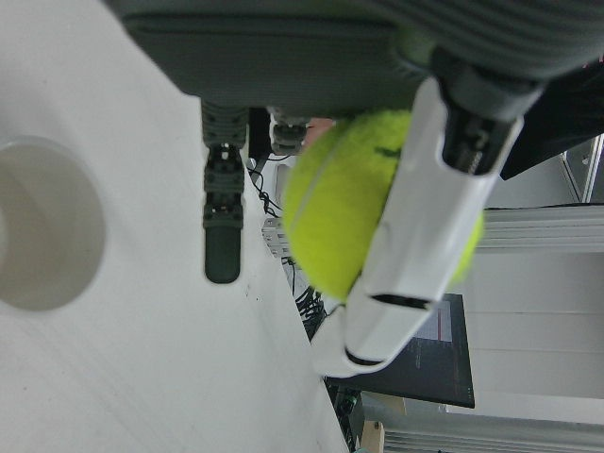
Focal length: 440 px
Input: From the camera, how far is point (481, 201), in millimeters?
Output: Approximately 82 millimeters
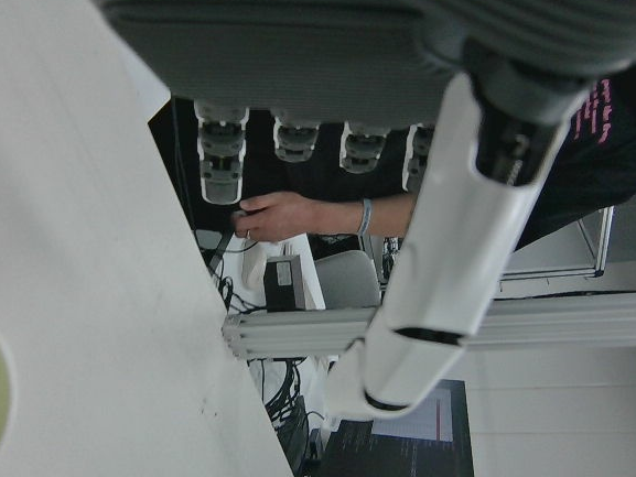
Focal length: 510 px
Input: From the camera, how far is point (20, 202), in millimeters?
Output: Approximately 406 millimeters
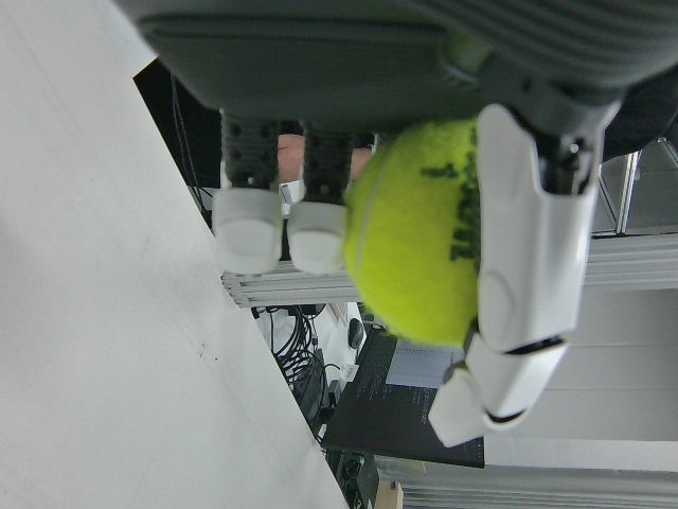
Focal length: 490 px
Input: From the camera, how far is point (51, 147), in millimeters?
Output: Approximately 428 millimeters
